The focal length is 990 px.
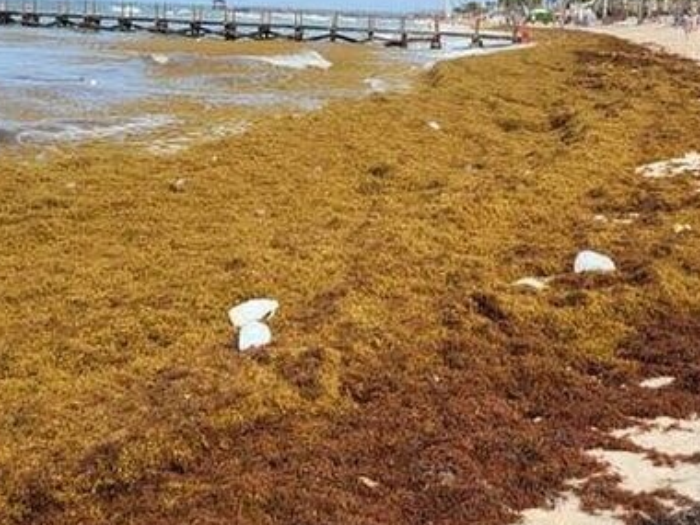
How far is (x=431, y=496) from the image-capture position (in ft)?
13.3

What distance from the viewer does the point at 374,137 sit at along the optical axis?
14.3 metres

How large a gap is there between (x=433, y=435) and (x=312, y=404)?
0.63 meters

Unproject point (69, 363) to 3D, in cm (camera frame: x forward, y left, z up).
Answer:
(534, 153, -55)

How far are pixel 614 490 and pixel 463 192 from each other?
5.88m

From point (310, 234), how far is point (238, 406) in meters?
3.72

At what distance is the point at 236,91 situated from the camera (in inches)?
937

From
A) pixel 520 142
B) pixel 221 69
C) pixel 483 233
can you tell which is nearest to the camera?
pixel 483 233

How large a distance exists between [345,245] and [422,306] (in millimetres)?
1688

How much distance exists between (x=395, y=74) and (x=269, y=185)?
830 inches

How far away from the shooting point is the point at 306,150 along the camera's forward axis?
13.1 metres

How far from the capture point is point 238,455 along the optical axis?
170 inches

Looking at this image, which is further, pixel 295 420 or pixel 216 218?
pixel 216 218

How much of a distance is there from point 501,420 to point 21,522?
2.23 meters

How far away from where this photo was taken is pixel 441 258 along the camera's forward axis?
7298 millimetres

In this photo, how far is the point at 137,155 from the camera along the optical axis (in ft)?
41.6

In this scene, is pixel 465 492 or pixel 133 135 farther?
pixel 133 135

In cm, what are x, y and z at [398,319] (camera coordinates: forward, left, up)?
(602, -28, -34)

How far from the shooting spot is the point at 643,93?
65.2 ft

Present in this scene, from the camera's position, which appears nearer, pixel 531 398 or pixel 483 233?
pixel 531 398

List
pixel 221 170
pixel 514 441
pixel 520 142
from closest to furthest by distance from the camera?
1. pixel 514 441
2. pixel 221 170
3. pixel 520 142

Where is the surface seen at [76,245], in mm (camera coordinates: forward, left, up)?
(7990, 2242, 137)

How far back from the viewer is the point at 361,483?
4152 millimetres
